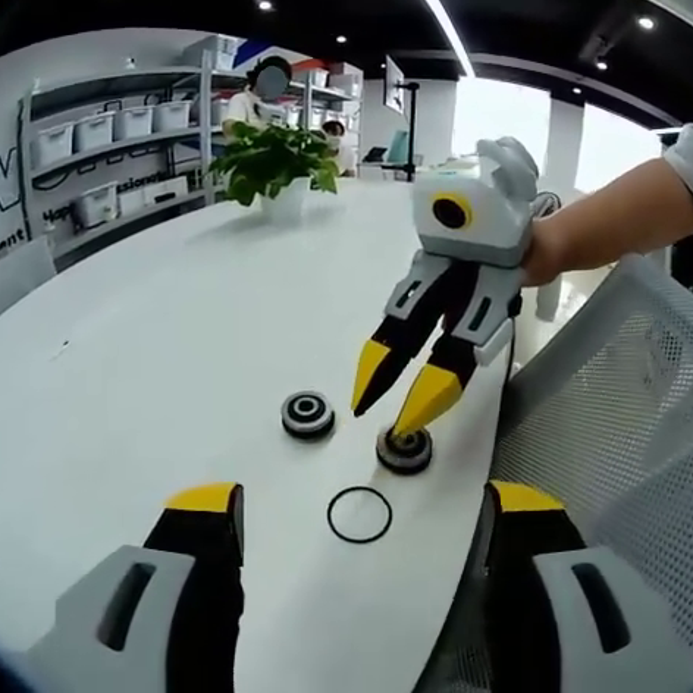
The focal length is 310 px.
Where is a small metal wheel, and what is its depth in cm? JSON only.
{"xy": [306, 410], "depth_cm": 24.2}
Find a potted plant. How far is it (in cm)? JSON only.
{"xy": [273, 163], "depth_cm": 65.9}
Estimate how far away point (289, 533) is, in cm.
17.5
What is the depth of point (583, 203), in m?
0.224
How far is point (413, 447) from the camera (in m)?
0.220
